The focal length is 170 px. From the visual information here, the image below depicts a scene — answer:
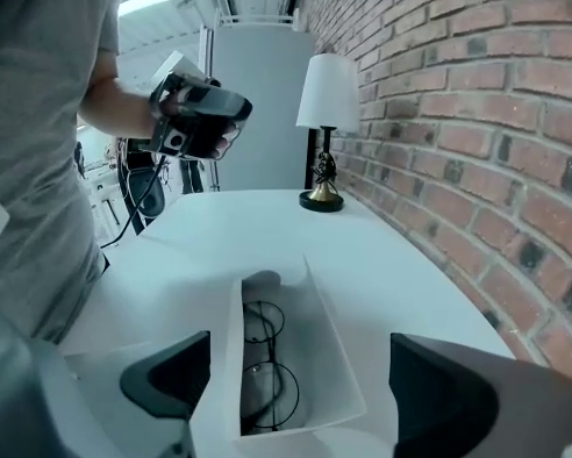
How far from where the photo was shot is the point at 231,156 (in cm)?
88.2

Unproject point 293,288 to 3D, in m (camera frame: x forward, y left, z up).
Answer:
(0.220, -0.009, -0.078)

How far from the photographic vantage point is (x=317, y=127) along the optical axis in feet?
1.28

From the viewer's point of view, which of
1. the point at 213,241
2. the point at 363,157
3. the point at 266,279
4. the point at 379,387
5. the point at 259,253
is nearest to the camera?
the point at 379,387

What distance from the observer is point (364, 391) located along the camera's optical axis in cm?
10.6

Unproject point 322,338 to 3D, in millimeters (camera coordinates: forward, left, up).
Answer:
(157, -37, -113)

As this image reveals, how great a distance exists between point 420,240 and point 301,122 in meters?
0.38

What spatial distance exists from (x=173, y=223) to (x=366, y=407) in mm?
469

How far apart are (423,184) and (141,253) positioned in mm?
568

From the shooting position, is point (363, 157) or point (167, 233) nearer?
point (167, 233)

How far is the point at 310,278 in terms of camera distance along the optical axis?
0.24m

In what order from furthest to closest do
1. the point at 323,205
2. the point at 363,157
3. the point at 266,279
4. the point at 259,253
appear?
the point at 363,157, the point at 323,205, the point at 259,253, the point at 266,279

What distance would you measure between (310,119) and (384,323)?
16.58 inches

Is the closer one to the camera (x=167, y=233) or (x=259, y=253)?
(x=259, y=253)

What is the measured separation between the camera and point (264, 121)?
0.83 m

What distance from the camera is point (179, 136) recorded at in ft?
0.73

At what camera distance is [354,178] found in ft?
1.96

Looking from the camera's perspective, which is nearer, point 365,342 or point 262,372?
point 262,372

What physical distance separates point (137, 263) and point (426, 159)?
57.6 cm

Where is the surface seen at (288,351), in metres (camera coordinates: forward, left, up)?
(0.146, -0.001, -0.119)

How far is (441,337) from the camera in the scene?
14.1 centimetres

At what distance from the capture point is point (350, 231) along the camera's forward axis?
367 mm

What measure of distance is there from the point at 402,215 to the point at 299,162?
0.71m
